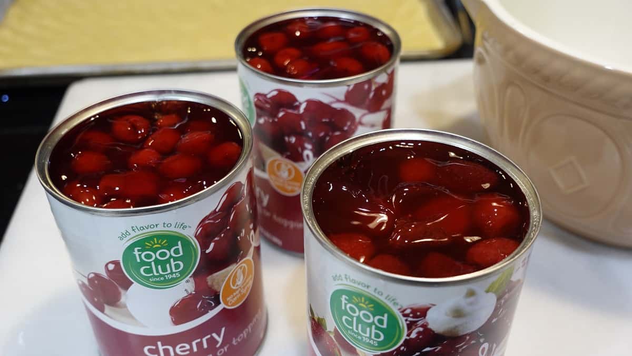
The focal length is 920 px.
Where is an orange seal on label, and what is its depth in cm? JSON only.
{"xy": [237, 284], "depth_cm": 34.5}
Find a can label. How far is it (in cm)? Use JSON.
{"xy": [304, 138], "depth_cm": 39.0}
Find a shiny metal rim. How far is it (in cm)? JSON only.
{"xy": [435, 138], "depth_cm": 34.7}
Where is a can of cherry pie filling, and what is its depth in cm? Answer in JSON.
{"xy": [309, 100], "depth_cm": 37.8}
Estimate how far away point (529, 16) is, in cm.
45.3
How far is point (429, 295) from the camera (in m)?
0.28
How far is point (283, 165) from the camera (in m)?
0.40
